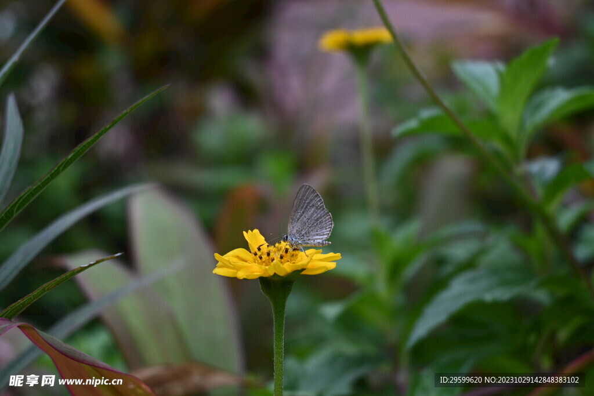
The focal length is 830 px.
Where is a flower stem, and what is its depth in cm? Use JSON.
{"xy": [366, 140], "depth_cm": 39.3}
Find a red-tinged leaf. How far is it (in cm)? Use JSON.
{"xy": [133, 314], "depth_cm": 35.6}
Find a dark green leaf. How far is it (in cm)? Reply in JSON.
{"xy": [470, 294], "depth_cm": 31.3}
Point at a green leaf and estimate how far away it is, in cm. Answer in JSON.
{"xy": [188, 284], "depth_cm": 38.6}
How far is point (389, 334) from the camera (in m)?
0.37
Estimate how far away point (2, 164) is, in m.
0.27
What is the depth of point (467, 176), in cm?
47.3
